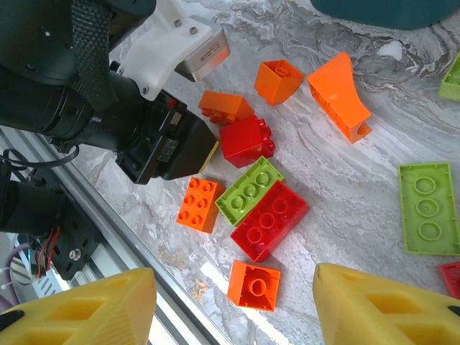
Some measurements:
Suppose someone at the camera is told the long green brick near (428, 208) is leftward of the orange oblong brick near (331, 83). Were they told the truth? Answer: No.
After a horizontal mirror of the image, is the small orange square plastic brick near (198, 211) found to the right or left of the long green brick near (428, 208)? Answer: Right.
To drag a selection box from the center of the long green brick near (428, 208) to the center of the orange oblong brick near (331, 83) in top-origin pixel coordinates, would the y displacement be negative or positive? Answer: Negative.
If you subtract the horizontal image position of the small orange square plastic brick near (198, 211) from that of the orange oblong brick near (331, 83), measured from the left edge, is the result positive? Answer: Yes.
